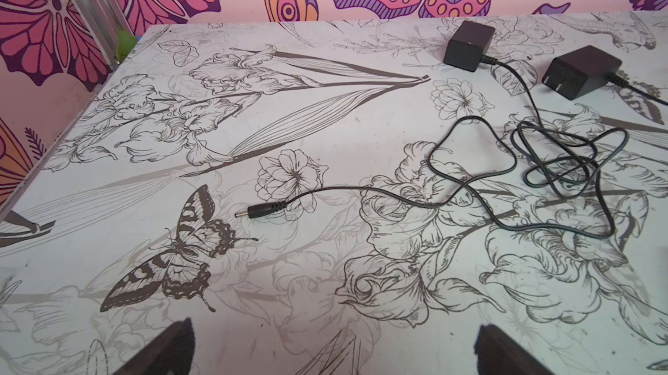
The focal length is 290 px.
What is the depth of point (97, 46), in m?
0.389
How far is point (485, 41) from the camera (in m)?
0.294
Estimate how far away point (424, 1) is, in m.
0.388
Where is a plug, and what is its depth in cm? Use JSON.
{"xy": [582, 70], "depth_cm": 26.0}
